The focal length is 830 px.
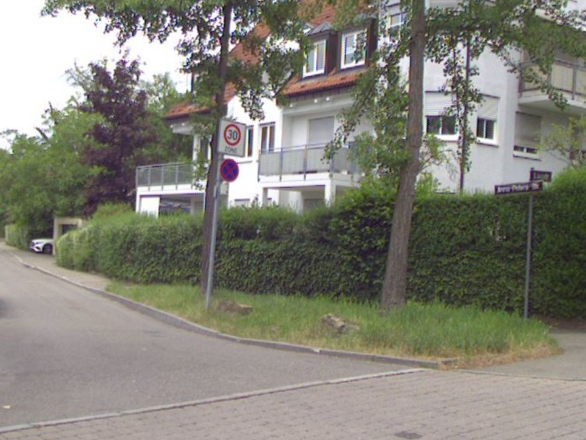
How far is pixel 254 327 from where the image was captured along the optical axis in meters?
12.5

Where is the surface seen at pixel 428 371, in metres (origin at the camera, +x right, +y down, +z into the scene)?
(1.48, 1.64, 9.68)

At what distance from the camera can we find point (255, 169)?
107 feet

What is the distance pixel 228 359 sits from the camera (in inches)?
392

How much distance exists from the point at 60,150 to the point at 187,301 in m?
37.7

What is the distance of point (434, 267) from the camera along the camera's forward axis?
1697 centimetres

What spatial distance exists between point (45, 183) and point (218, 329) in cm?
4027

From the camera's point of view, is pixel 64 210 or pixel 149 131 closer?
pixel 149 131

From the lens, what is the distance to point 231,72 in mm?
17379

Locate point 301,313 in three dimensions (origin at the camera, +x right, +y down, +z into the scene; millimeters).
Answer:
(102, 1373, 12808)

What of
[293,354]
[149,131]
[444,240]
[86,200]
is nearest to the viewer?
[293,354]

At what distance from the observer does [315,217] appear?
1910 cm

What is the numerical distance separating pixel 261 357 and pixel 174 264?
12.7 metres

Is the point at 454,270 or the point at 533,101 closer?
the point at 454,270

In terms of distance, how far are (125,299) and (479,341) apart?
9.89 m

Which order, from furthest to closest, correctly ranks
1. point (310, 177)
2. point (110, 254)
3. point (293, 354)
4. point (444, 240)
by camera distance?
1. point (310, 177)
2. point (110, 254)
3. point (444, 240)
4. point (293, 354)

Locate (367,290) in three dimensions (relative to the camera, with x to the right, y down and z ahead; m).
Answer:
(1.52, 1.44, 18.05)

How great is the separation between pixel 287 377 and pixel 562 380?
10.0 ft

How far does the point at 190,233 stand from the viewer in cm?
2207

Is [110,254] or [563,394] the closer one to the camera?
[563,394]

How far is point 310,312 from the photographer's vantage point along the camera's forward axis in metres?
12.1

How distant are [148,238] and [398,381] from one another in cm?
1544

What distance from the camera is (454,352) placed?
34.5 ft
